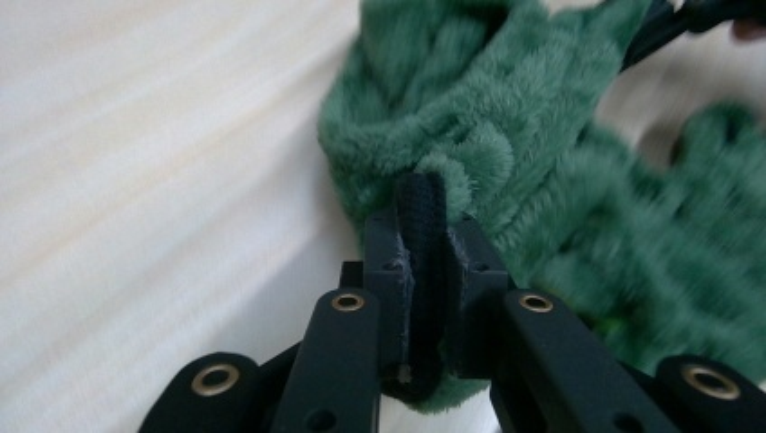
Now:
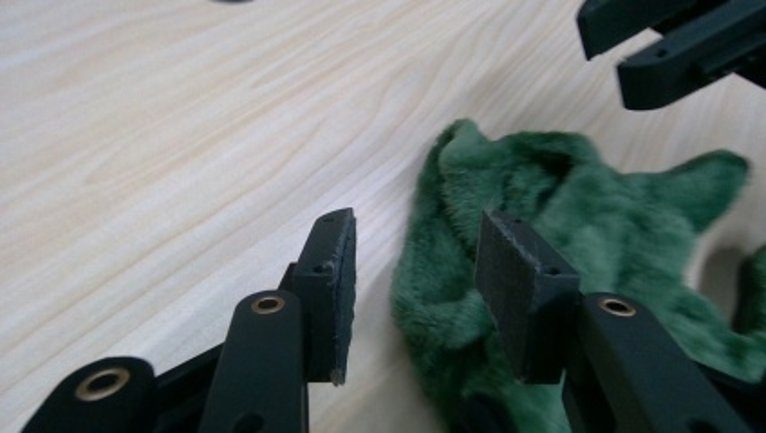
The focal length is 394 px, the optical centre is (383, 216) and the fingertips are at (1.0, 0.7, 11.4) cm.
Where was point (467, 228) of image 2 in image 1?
[392, 86]
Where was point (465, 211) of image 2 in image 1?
[392, 72]
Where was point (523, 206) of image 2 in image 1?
[450, 60]
